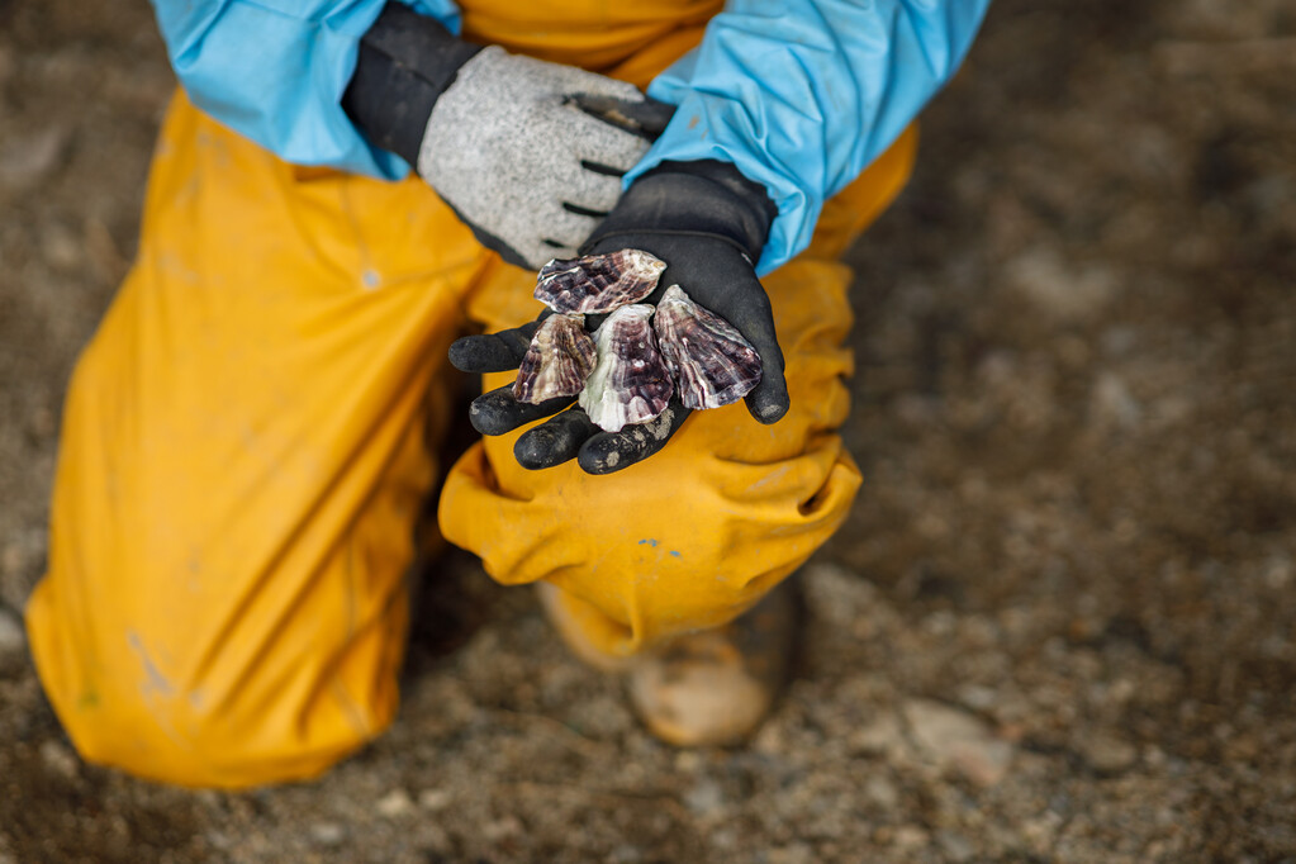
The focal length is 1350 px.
| 3D dist the black rubber glove seen at <696, 262> to the glove cuff seen at <692, 207> (centimetres) | 4.1 |
| the pebble seen at <958, 741> estimated length (centimetres) | 8.0 |
| real length of the oyster shell seen at <598, 281> (centimetres) | 6.7 |
| the glove cuff seen at <692, 207> len (centimetres) | 9.5 |
| the rubber boot seen at <718, 677> vs the glove cuff seen at <692, 207> farther | rubber boot |
